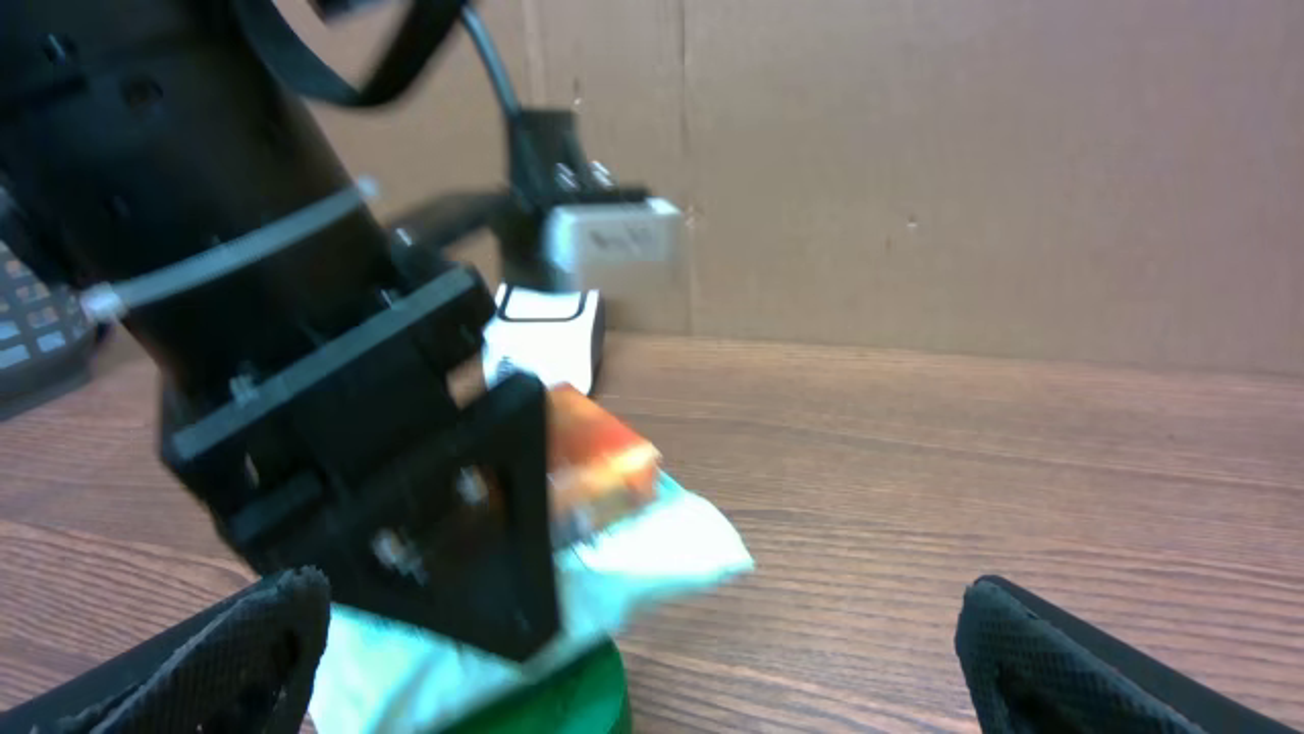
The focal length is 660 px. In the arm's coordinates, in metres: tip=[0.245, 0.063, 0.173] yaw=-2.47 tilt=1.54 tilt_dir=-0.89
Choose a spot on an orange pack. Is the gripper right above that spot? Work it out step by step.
Orange pack: at (602, 453)
Spot straight below the gripper: below the image
Error right in the image ≈ -0.016 m
Error up in the image ≈ 0.097 m
Image right, in the arm's axes = (cos(yaw), sin(yaw)) = (cos(-2.47), sin(-2.47)) = (-0.783, -0.622)
Image up, in the arm's axes = (-sin(yaw), cos(yaw)) = (0.622, -0.783)
Move = error right · image right + error up · image up = -0.016 · (-0.783, -0.622) + 0.097 · (0.622, -0.783) = (0.073, -0.066) m
Target = tip + move = (0.245, 0.063) + (0.073, -0.066) = (0.318, -0.003) m
Length of the move = √(0.073² + (-0.066)²) = 0.098 m
Lined up (within 0.02 m)? 0.098 ≥ 0.02, so no
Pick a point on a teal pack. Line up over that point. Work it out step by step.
Teal pack: at (663, 551)
Spot straight below the gripper: below the image
Error right in the image ≈ 0.002 m
Error up in the image ≈ 0.083 m
Image right, in the arm's axes = (cos(yaw), sin(yaw)) = (cos(-2.47), sin(-2.47)) = (-0.783, -0.622)
Image up, in the arm's axes = (-sin(yaw), cos(yaw)) = (0.622, -0.783)
Move = error right · image right + error up · image up = 0.002 · (-0.783, -0.622) + 0.083 · (0.622, -0.783) = (0.050, -0.066) m
Target = tip + move = (0.245, 0.063) + (0.050, -0.066) = (0.295, -0.003) m
Length of the move = √(0.050² + (-0.066)²) = 0.083 m
Lined up before moving (within 0.02 m)? 0.083 ≥ 0.02, so no
